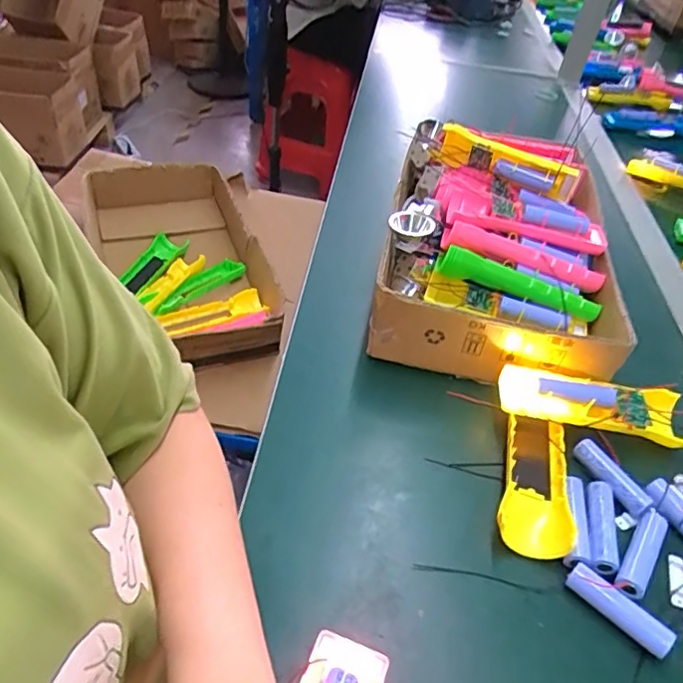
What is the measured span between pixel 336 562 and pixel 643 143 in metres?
1.03

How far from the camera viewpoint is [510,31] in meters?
1.45

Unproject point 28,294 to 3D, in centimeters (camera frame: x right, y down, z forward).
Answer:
(-12.1, -1.8, 22.0)

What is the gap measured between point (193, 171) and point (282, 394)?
66.1cm

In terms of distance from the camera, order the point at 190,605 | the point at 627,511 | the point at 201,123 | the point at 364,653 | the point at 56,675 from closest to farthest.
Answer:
the point at 56,675
the point at 190,605
the point at 364,653
the point at 627,511
the point at 201,123

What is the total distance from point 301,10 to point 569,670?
70.67 inches

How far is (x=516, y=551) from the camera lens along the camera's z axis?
15.49 inches

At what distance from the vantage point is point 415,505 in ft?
1.36

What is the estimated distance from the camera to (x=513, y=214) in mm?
563

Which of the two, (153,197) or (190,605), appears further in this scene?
(153,197)

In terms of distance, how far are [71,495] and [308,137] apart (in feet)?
7.04

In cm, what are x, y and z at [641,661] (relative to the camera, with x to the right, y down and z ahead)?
(18.3, 19.5, 34.8)

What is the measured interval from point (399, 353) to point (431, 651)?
0.791ft

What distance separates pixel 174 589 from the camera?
0.28 metres

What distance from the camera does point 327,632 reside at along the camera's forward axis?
331 millimetres

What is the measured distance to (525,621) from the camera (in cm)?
36.3

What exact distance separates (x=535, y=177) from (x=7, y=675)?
0.60 m

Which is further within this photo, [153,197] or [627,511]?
[153,197]

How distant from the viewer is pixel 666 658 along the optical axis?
0.35 m

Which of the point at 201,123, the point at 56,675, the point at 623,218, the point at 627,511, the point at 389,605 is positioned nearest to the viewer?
the point at 56,675

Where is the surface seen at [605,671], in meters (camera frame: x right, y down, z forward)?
(0.159, 0.198, 0.342)

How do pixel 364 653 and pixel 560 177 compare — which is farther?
pixel 560 177

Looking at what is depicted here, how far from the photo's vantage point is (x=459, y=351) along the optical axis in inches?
19.28
